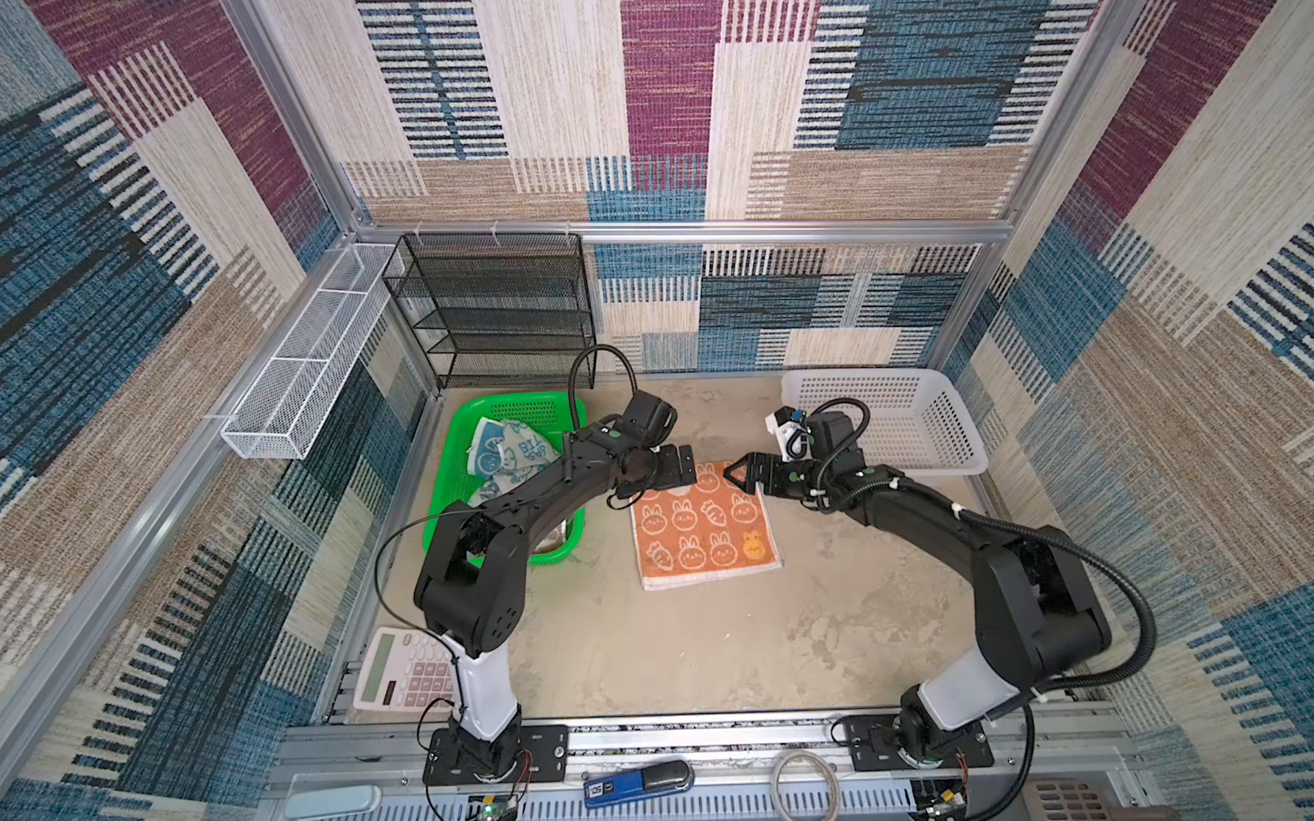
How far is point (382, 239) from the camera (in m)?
0.942
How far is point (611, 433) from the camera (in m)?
0.676
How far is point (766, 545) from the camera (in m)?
0.951
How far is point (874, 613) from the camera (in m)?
0.881
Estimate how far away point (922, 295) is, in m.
1.109
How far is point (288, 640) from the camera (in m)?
0.785
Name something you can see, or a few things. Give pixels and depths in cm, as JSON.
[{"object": "white desk calculator", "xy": [402, 670], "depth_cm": 80.6}, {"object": "white wire mesh tray", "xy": [285, 413], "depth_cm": 71.6}, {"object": "black wire mesh shelf", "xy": [482, 310], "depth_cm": 111.4}]
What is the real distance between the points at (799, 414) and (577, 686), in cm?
55.2
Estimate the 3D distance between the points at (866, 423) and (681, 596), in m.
0.428
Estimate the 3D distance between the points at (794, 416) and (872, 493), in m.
0.224
